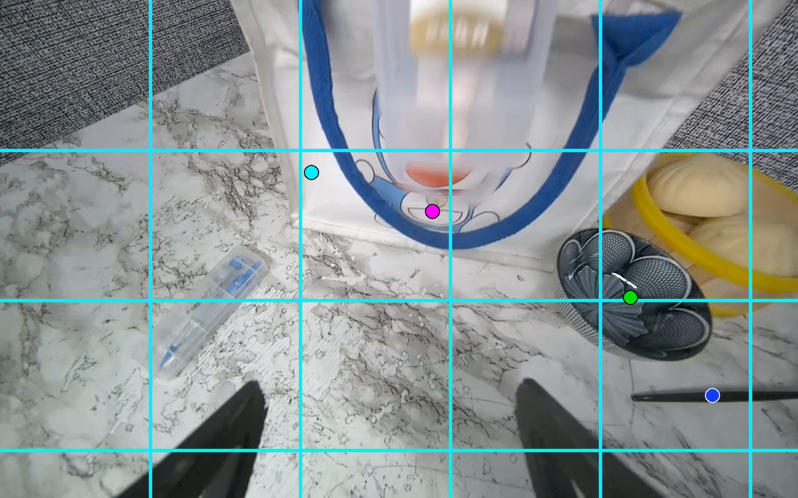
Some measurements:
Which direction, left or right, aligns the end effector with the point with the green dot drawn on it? Right
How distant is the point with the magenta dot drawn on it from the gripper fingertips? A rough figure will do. 8 inches
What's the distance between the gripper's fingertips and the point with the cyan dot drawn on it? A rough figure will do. 9 inches
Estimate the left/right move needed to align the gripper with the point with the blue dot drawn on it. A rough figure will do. 11 inches to the right
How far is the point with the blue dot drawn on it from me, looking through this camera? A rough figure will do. 10 inches
